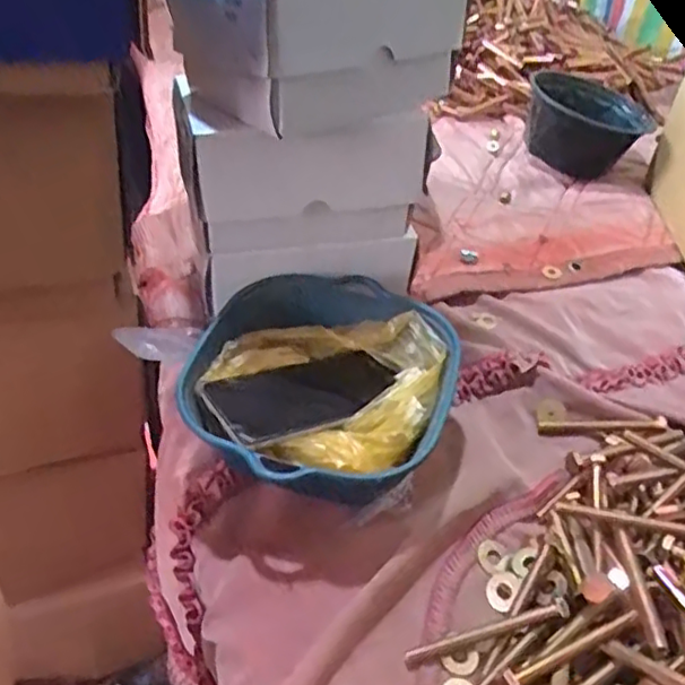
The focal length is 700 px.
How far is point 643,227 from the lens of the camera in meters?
0.805

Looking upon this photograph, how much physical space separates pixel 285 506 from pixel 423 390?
12.9cm

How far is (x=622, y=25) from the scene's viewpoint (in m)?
1.386

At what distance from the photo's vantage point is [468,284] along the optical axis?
27.98 inches

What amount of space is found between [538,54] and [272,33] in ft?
2.448

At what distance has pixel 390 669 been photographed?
429 mm

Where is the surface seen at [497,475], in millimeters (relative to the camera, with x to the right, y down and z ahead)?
(115, 98, 515)

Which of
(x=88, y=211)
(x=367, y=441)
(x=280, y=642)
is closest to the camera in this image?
(x=280, y=642)

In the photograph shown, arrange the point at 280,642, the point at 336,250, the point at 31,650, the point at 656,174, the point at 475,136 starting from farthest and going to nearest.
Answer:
the point at 475,136 → the point at 656,174 → the point at 31,650 → the point at 336,250 → the point at 280,642

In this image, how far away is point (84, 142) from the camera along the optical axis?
0.528 metres

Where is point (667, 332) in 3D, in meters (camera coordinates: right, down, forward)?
(0.315, -0.009, 0.675)

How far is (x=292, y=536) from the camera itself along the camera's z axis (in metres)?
0.484

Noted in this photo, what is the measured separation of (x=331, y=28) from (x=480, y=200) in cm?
41.8

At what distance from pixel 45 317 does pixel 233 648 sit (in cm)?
27.3

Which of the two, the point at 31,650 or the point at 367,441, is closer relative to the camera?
the point at 367,441

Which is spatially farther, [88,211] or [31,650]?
[31,650]

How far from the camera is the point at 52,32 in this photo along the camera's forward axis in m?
0.319

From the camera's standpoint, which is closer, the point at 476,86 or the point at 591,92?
the point at 591,92

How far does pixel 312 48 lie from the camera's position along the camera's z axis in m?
0.447

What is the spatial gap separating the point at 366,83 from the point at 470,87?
580 mm

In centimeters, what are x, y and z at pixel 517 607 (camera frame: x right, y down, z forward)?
(11.3, 17.1, 45.3)

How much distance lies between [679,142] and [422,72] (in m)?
0.448

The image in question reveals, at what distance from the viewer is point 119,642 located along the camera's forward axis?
821mm
